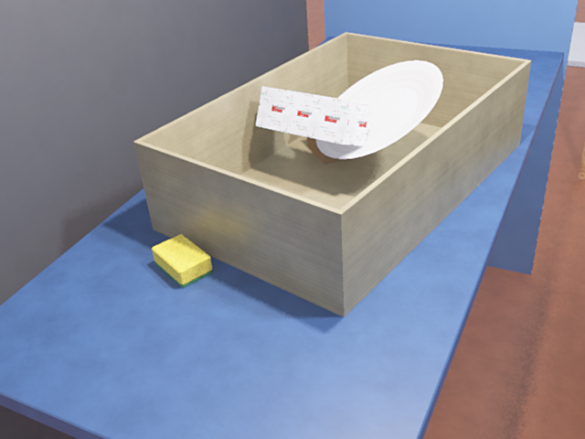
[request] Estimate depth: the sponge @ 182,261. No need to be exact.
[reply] 98 cm.
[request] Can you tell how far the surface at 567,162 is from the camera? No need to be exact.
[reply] 264 cm.
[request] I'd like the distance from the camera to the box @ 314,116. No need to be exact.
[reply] 112 cm.
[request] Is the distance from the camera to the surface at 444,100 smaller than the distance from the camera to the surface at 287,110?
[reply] No.
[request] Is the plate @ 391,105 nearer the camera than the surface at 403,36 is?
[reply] Yes.
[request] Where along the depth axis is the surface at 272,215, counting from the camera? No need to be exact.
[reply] 90 cm.
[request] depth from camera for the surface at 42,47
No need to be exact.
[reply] 105 cm.
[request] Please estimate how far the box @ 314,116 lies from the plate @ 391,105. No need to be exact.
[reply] 16 cm.
